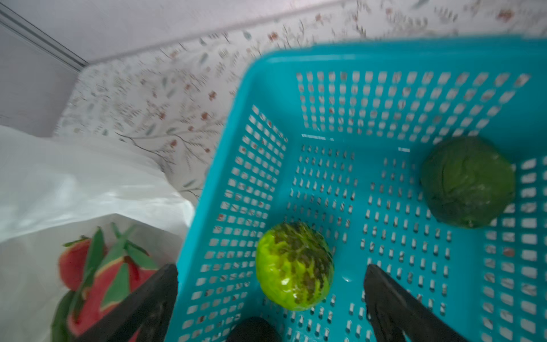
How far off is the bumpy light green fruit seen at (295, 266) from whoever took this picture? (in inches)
6.2 inches.
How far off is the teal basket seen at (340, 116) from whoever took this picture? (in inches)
8.5 inches.
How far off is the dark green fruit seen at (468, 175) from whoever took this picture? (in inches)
6.0 inches.
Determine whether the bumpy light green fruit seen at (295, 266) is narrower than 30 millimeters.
No.
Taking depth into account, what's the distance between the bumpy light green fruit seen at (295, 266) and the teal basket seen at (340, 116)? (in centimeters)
15.4 centimeters.
